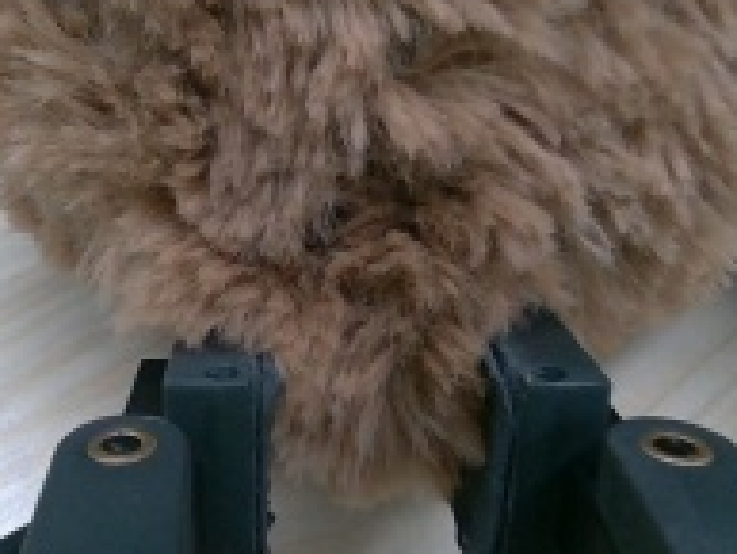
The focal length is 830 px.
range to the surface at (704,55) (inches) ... 3.7
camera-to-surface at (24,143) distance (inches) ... 3.0
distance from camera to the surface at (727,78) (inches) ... 3.8
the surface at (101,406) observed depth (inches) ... 5.8
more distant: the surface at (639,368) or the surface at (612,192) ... surface at (639,368)
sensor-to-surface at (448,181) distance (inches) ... 3.4
